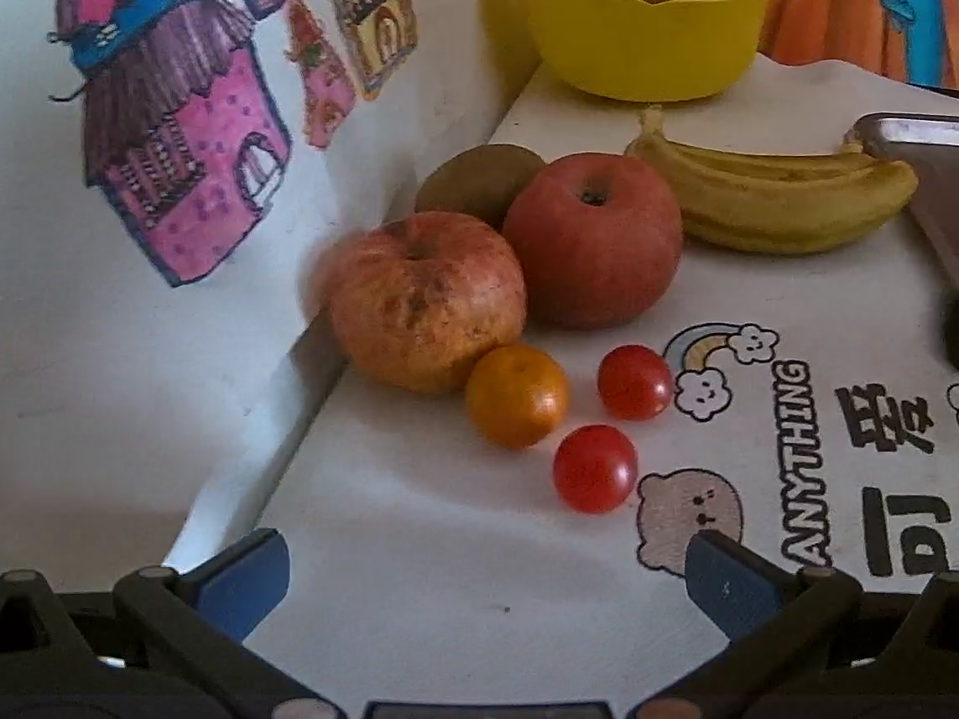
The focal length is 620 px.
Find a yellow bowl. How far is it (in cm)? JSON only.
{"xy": [616, 46], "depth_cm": 35.3}
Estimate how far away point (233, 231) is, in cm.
17.3
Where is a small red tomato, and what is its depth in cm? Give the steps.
Location: (597, 459)
Opposite edges: (595, 424), (595, 513)
Size in pixels = 513 − 424 = 89 px
True size ≈ 2.6 cm
Depth = focal length × true size / size in pixels = 620 × 2.6 / 89 = 18.1 cm
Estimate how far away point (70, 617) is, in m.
0.076
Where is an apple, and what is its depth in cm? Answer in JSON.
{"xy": [592, 231], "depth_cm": 21.1}
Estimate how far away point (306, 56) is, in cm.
19.9
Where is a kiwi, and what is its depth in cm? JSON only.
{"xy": [481, 182], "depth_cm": 24.8}
